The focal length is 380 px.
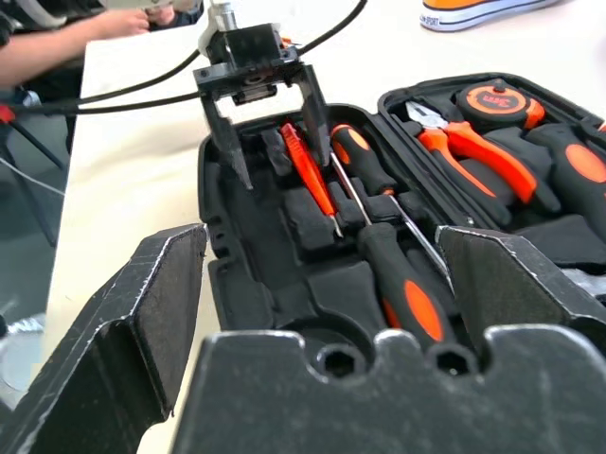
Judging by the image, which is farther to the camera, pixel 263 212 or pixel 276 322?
pixel 263 212

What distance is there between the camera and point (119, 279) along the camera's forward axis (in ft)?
0.218

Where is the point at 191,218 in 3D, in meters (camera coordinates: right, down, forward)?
(-0.082, -0.004, 0.279)

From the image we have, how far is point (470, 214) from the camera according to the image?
0.217 meters

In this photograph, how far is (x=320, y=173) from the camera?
0.267 metres

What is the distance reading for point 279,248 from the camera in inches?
9.30

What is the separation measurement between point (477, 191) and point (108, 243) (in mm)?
253

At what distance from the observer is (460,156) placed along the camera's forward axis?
270mm

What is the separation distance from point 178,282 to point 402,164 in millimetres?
209

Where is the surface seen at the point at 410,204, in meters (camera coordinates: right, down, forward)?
(0.067, -0.012, 0.234)

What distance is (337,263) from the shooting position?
22.1 cm

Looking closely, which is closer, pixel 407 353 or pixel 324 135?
pixel 407 353

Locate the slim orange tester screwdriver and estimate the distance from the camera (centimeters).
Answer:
(309,173), 25.9 centimeters

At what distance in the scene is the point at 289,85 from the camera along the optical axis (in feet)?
0.947

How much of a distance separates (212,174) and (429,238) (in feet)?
0.508

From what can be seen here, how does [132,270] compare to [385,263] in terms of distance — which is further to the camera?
[385,263]

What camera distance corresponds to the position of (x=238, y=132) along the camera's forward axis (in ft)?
0.999
